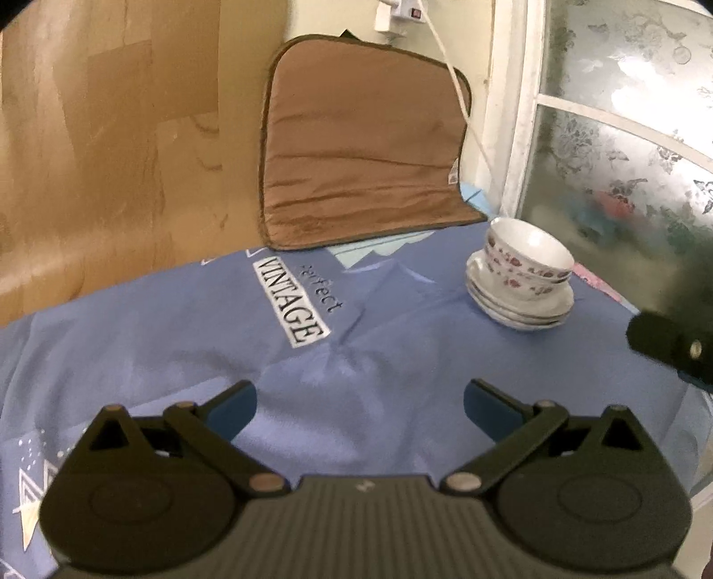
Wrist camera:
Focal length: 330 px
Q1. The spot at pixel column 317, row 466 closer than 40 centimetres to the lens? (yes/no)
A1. yes

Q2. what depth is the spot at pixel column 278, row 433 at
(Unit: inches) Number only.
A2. 7.9

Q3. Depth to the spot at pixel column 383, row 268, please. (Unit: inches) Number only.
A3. 14.2

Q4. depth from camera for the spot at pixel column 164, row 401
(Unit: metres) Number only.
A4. 0.210

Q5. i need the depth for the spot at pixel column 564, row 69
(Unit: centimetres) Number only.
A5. 41.2

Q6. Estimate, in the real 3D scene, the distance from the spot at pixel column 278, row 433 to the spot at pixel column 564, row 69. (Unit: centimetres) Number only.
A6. 70.7

